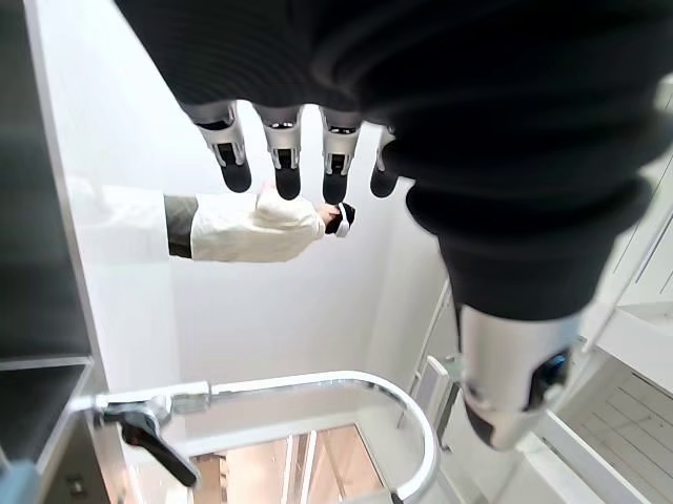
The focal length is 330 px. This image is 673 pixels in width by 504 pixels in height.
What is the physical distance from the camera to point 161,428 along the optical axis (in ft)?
1.201

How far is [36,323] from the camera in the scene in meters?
0.337

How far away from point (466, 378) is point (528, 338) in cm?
3.1

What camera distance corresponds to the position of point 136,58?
0.528 metres

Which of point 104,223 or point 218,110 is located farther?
point 104,223

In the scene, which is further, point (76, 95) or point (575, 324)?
point (76, 95)

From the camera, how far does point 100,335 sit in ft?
1.416

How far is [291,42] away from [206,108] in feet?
0.162

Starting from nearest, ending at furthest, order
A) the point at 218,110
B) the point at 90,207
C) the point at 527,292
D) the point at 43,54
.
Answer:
the point at 527,292 < the point at 218,110 < the point at 43,54 < the point at 90,207

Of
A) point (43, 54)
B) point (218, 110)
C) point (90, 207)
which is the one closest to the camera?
point (218, 110)

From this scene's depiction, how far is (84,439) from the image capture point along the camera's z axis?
0.358 m

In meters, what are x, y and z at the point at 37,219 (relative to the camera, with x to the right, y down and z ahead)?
(-0.282, -0.047, 0.303)

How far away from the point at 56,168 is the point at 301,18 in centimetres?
34.8

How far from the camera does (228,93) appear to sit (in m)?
0.083

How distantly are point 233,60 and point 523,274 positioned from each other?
0.237 feet

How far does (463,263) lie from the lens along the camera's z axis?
67 millimetres

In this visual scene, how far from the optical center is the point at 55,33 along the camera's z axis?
0.279 meters

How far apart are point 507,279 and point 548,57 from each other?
3.7cm

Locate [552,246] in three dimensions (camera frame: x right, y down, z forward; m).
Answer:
(0.036, -0.004, 0.056)

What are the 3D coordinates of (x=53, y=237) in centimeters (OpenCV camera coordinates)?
(-27.7, -3.2, 31.5)

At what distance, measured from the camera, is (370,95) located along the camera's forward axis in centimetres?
6.0

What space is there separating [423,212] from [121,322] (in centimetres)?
59.0
